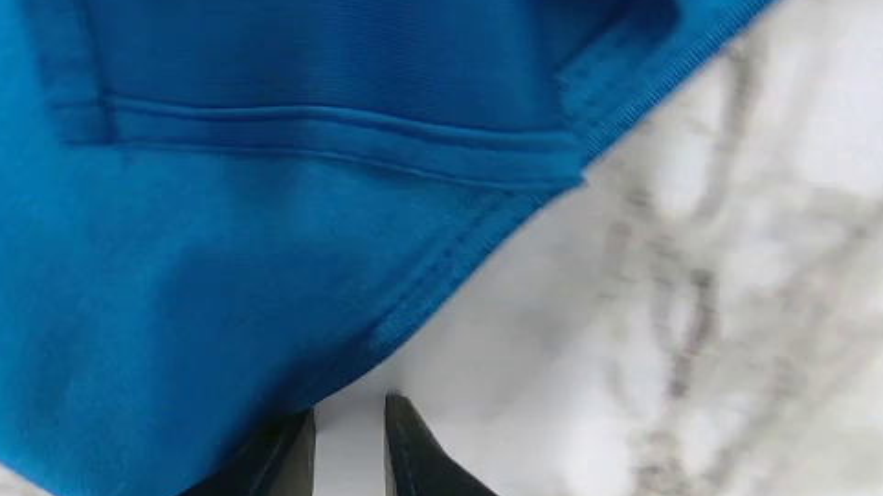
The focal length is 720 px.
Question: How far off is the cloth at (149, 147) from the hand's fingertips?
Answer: 0.064 m

